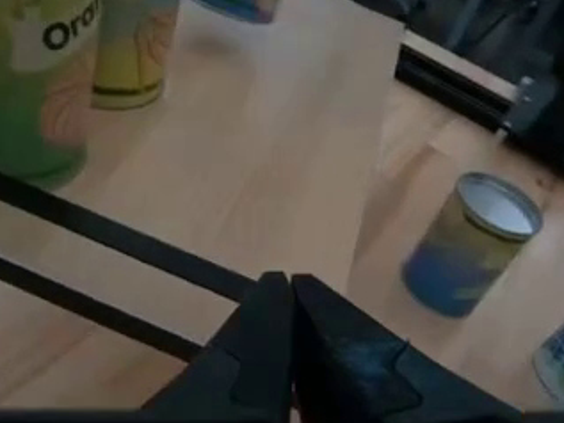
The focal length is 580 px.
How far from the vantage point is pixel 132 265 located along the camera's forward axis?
0.224 meters

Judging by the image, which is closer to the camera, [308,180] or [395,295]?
[308,180]

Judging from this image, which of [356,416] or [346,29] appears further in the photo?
[346,29]

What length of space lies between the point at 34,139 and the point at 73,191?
0.033 m

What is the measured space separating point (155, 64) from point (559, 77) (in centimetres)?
57.9

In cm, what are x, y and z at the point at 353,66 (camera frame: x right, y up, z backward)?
(5.0, 10.4, -41.7)

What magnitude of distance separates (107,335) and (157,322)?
17.8cm

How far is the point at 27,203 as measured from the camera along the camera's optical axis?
18.8 centimetres

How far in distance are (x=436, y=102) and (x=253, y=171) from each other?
547 mm

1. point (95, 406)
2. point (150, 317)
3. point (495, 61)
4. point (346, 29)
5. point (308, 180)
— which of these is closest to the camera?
point (150, 317)

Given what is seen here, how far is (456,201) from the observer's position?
434 mm

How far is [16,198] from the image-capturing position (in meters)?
0.189

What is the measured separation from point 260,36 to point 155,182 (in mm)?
189

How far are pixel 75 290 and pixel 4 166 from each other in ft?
0.191

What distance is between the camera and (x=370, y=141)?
0.348m

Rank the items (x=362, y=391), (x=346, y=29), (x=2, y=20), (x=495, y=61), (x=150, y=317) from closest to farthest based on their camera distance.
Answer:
(x=362, y=391), (x=2, y=20), (x=150, y=317), (x=346, y=29), (x=495, y=61)

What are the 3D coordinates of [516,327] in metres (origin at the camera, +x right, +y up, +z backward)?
(0.194, -0.097, -0.493)

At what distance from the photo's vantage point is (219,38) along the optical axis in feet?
1.273

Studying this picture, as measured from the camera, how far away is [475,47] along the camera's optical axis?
331.2 cm

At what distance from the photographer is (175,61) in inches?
13.69

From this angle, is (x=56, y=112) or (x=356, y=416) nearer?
(x=356, y=416)

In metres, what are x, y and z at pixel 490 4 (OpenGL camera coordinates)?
(1.277, 1.280, -3.613)

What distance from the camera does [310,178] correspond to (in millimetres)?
302
